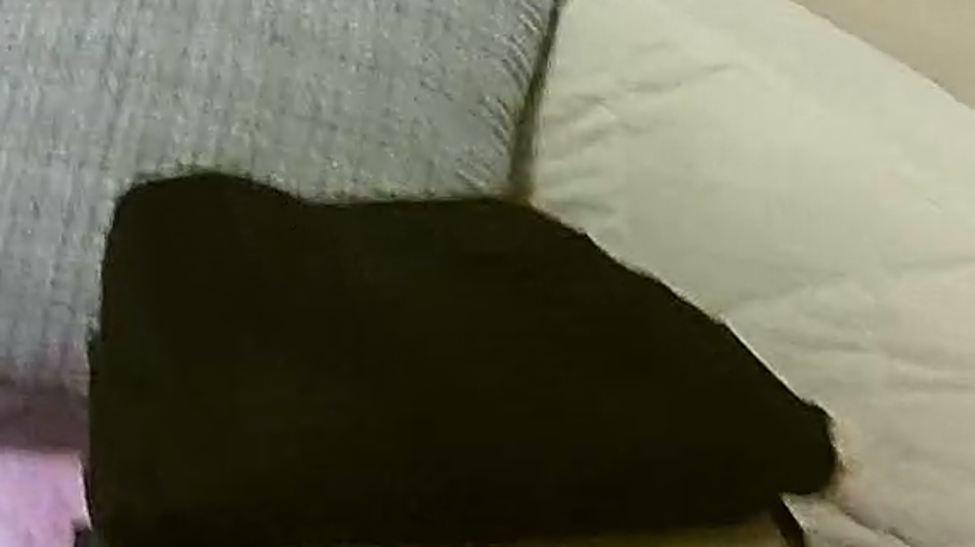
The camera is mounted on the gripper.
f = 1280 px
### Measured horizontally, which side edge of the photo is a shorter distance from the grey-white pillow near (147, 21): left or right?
left

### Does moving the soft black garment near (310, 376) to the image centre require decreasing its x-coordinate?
no

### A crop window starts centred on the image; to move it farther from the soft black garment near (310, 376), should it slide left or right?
right

